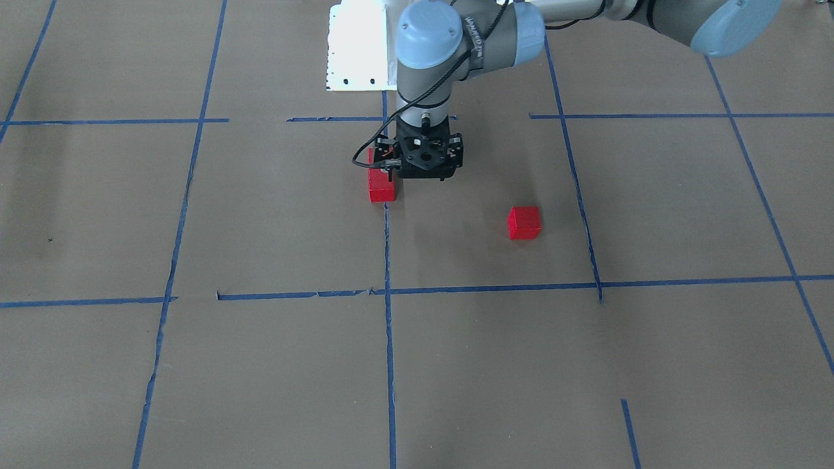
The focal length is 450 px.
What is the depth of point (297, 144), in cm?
95.9
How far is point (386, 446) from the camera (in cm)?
72.9
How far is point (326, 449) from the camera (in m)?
0.723
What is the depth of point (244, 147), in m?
0.953
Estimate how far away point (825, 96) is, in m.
1.084
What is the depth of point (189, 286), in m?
0.822
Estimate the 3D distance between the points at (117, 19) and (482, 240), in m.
1.014
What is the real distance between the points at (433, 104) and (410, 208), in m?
0.336
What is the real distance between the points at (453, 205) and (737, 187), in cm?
61.5
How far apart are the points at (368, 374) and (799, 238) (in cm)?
90.8
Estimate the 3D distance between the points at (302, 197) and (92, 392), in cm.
48.6
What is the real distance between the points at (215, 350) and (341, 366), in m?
0.219
